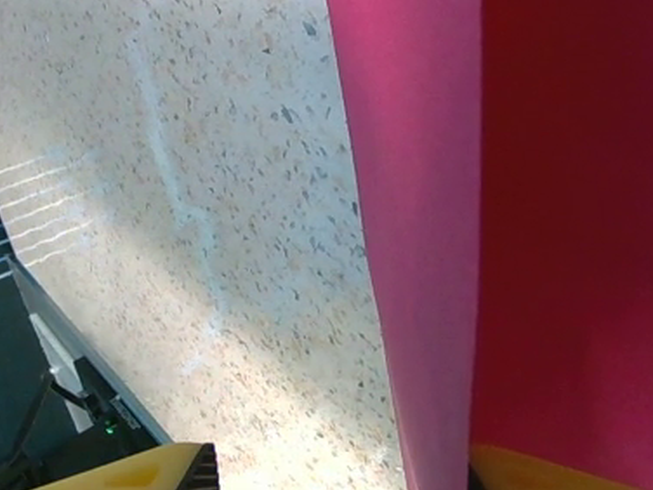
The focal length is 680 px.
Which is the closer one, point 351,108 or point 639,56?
point 639,56

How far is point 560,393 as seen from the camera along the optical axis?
122mm

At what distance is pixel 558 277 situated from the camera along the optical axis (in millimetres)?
112

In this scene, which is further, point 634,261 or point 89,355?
point 89,355

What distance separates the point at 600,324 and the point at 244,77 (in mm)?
110

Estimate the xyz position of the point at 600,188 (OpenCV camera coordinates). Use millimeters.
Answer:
(40, -8, 100)

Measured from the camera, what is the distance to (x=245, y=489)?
1.128 feet

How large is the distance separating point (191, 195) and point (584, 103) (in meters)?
0.17

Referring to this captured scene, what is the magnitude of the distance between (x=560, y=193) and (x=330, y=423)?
0.14 metres

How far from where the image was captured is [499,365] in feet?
0.42

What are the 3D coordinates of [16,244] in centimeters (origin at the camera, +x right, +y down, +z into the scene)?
(-29.4, -0.1, 63.8)

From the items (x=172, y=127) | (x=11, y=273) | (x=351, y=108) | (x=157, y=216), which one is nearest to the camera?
(x=351, y=108)

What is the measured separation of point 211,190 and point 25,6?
0.16m

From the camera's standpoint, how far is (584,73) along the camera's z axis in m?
0.09

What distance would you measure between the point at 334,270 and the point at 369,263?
1.9cm

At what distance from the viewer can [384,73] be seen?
126 millimetres

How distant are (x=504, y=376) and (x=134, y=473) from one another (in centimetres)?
7.4

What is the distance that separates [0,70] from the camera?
15.66 inches

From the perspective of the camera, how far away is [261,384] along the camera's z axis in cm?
26.3

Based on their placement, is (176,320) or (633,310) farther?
(176,320)

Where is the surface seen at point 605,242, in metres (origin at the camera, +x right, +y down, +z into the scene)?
(0.042, 0.000, 0.103)

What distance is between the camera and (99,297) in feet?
1.42

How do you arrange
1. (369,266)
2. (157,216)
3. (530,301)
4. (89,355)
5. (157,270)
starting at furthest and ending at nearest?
(89,355) → (157,270) → (157,216) → (369,266) → (530,301)
